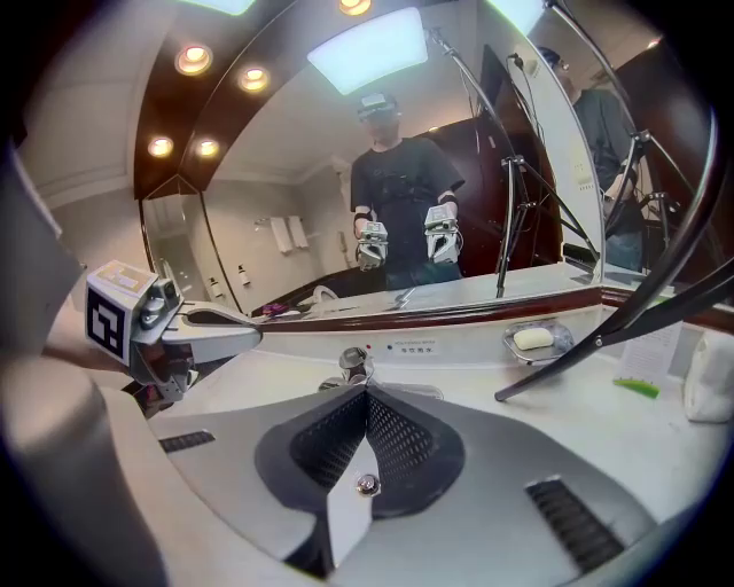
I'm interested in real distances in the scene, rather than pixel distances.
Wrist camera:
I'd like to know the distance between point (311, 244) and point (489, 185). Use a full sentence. Between point (311, 244) and point (489, 185), the distance is 73.6 inches.
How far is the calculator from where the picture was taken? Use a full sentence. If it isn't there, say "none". none
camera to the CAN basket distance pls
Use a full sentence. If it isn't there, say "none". none
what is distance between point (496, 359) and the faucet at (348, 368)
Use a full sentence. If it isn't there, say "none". Going straight from point (496, 359) to the faucet at (348, 368) covers 10.8 inches.
